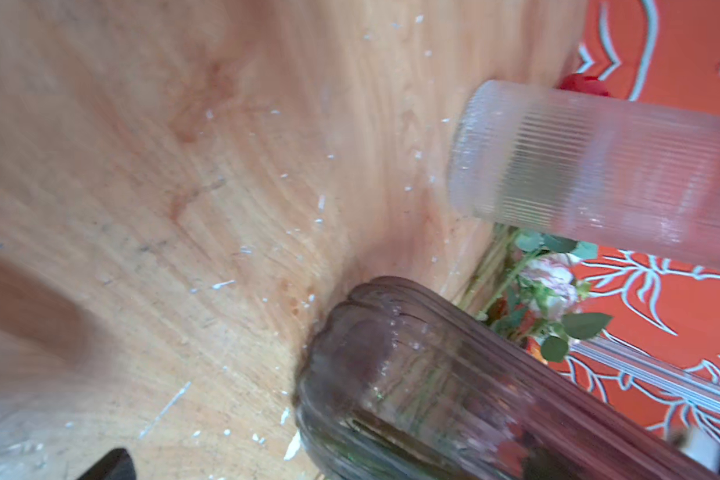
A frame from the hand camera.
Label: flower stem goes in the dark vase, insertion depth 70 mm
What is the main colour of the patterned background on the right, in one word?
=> Orange
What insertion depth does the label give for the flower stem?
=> 70 mm
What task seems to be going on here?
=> Arranging flowers in vases
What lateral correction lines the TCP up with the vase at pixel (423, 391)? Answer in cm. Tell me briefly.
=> Around 4.2 cm to the right.
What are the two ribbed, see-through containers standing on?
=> They are on a wood-grain surface.
